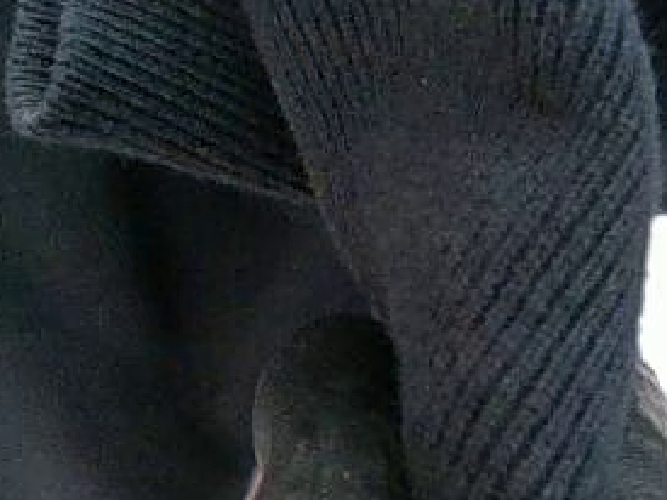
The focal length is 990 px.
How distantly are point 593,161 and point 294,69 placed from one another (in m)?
0.023

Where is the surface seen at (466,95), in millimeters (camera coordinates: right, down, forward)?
(9, -10, 64)

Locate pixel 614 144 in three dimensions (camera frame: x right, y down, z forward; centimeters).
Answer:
(1.7, -0.6, 6.0)

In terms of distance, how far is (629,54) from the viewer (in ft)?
0.200

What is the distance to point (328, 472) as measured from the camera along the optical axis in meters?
0.062

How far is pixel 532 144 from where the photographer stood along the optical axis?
0.061 m

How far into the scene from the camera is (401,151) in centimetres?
6.7

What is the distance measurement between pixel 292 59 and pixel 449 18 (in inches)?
0.48

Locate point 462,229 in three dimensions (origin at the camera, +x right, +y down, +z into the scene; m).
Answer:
(0.008, -0.001, 0.061)

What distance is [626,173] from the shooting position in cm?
6.0

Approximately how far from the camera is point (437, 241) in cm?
6.2

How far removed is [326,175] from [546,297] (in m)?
0.020

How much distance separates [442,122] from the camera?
6.5 centimetres

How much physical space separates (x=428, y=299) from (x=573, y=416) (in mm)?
12

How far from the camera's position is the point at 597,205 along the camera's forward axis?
0.059 metres

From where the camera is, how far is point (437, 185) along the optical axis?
6.4cm
